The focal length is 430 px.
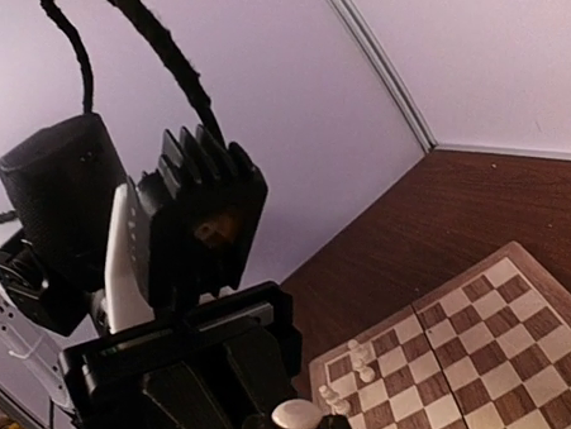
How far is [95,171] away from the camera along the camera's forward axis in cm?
17.9

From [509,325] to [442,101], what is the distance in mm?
519

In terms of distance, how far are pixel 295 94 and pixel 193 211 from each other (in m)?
0.718

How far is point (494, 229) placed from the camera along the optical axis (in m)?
0.523

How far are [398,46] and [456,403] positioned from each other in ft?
2.116

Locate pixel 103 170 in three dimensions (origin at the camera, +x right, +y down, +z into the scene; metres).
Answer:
(-0.083, -0.020, 0.182)

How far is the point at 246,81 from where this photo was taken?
75.0 cm

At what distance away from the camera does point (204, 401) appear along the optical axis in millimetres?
130

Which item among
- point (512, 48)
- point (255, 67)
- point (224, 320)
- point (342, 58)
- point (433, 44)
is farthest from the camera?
point (342, 58)

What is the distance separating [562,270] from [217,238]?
42.5cm

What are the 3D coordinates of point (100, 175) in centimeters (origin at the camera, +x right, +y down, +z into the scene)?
(-8.4, -1.7, 18.2)

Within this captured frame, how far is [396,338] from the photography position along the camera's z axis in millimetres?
446

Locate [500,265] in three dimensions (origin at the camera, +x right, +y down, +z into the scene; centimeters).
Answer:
(23.7, 5.7, 43.2)

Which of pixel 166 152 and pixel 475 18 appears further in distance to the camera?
pixel 475 18

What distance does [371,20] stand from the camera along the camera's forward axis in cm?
76.5

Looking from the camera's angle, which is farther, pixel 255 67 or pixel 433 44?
pixel 255 67

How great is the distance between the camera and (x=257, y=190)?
11.4 centimetres

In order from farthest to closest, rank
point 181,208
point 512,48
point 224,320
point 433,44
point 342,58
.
point 342,58 > point 433,44 > point 512,48 > point 224,320 > point 181,208

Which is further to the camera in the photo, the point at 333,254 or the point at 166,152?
the point at 333,254

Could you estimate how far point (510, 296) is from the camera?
0.388 metres

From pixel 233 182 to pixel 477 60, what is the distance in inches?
24.89

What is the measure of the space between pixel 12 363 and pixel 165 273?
806 millimetres

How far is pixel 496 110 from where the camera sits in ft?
2.098
